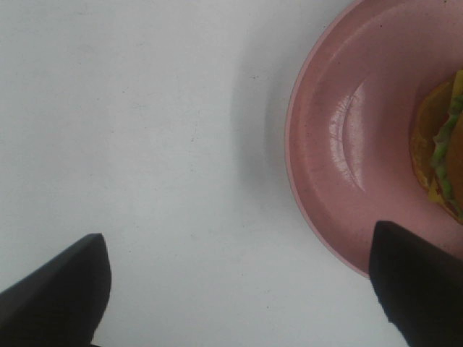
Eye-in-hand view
<question>How far is the burger at pixel column 443, row 148 laterally from where the fingertips are?</question>
<answer>Right: 12.1 cm</answer>
<question>how far is the hand from the round pink plate at pixel column 340, row 130 at the finger tips</question>
<answer>16.2 cm</answer>
<question>Tell me the along-axis distance from the gripper's tips to the burger at pixel column 443, row 148.</question>
<answer>9.1 cm</answer>
